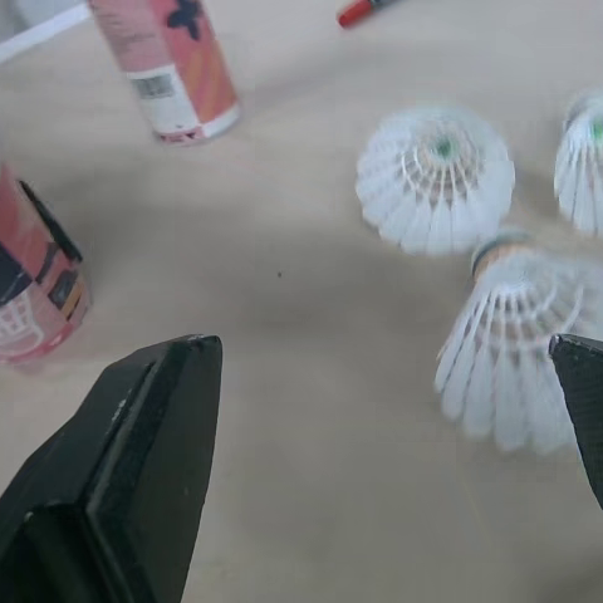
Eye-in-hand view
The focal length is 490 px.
### What's the camera depth reading for the white shuttlecock located at x=434, y=185, in meters? Tell me briefly.
Depth: 0.217 metres.

### Before the grasp: does the white shuttlecock located at x=434, y=185 fit within a 0.05 metres grip aperture?
nope

